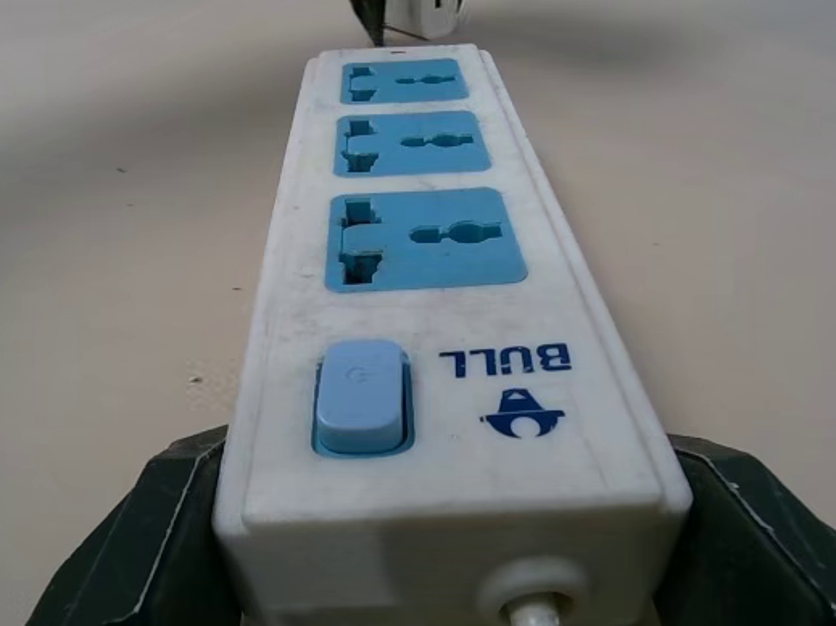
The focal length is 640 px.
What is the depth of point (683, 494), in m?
0.07
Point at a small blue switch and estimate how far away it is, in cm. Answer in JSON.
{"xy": [358, 407], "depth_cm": 7.7}
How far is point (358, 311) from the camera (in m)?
0.10
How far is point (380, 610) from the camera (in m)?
0.08
